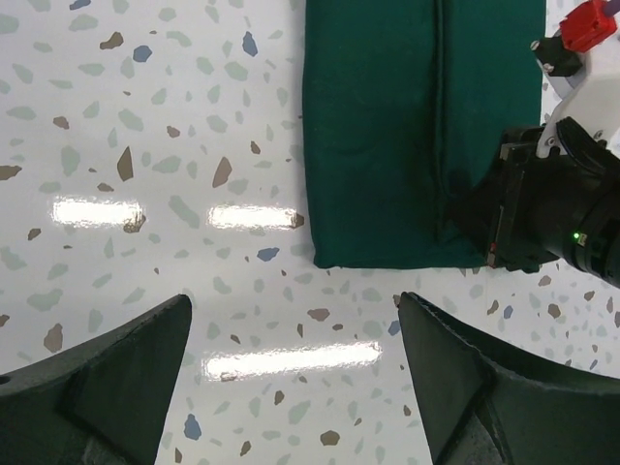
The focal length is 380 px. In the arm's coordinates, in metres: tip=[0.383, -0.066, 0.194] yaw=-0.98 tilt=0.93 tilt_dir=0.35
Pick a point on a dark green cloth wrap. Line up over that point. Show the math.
Dark green cloth wrap: at (417, 84)
Going straight down, the gripper lands at: (236, 274)
Offset right in the picture ≈ 0.157 m
Offset up in the picture ≈ 0.174 m
Picture right, in the arm's axes = (cos(yaw), sin(yaw)) = (cos(-0.98), sin(-0.98)) = (0.557, -0.830)
Picture up, in the arm's axes = (-sin(yaw), cos(yaw)) = (0.830, 0.557)
Move = offset right * picture right + offset up * picture up = 0.157 * (0.557, -0.830) + 0.174 * (0.830, 0.557) = (0.232, -0.033) m
New position = tip + move = (0.383, -0.066) + (0.232, -0.033) = (0.615, -0.099) m
Length of the move = sqrt(0.232^2 + (-0.033)^2) = 0.234 m
Lined up before moving (within 0.02 m)? 0.234 >= 0.02, so no
